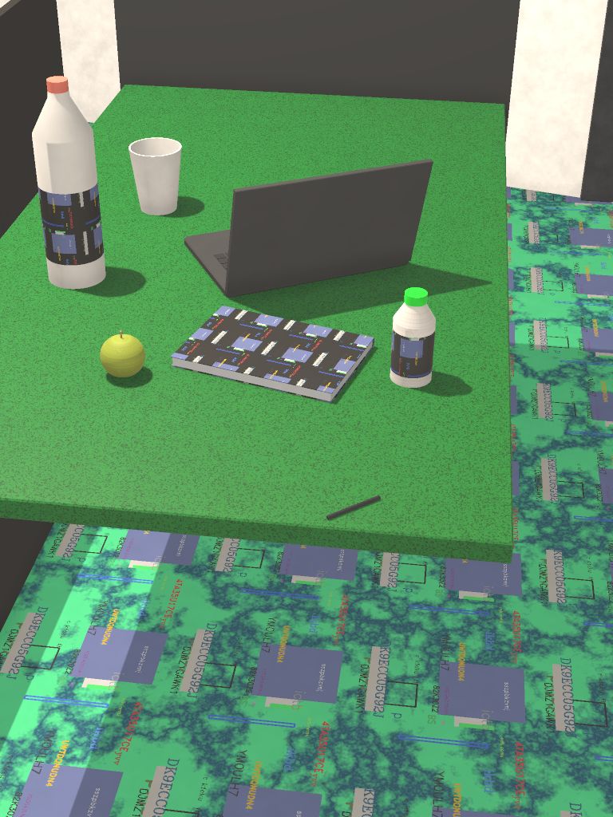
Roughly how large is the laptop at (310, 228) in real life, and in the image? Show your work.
Real size ≈ 38.0 cm
Edge pixels: (190, 250), (422, 208)
Apparent size = √((422 − 190)² + (250 − 208)²) = 236 px
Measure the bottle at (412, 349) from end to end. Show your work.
Real size ≈ 13.5 cm
Edge pixels: (410, 387), (416, 288)
Apparent size = √((416 − 410)² + (387 − 288)²) = 99 px
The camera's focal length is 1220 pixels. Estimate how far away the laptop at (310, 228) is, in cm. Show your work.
Distance from the camera = focal length × real size ÷ apparent size = 1220 × 38.0 ÷ 236 = 196.4 cm
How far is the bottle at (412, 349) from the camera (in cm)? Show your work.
Distance from the camera = focal length × real size ÷ apparent size = 1220 × 13.5 ÷ 99 = 166.4 cm
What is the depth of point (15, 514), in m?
1.423
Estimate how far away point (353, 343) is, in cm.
169.5
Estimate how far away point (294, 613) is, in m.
2.641
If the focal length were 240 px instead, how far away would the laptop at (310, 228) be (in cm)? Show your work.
Distance from the camera = focal length × real size ÷ apparent size = 240 × 38.0 ÷ 236 = 38.6 cm
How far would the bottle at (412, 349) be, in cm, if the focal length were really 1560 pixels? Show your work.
Distance from the camera = focal length × real size ÷ apparent size = 1560 × 13.5 ÷ 99 = 212.7 cm
